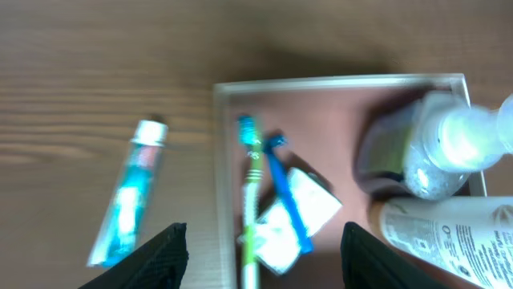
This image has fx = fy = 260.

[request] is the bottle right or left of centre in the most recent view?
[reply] Right
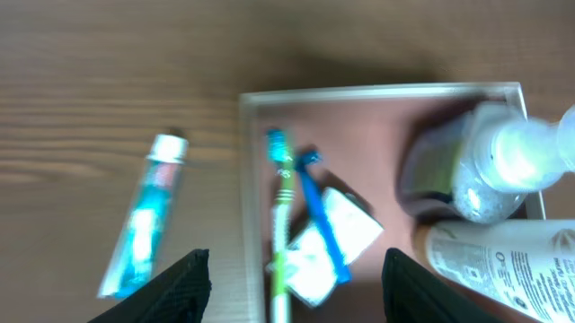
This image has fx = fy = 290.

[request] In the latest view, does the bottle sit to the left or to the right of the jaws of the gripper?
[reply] Right
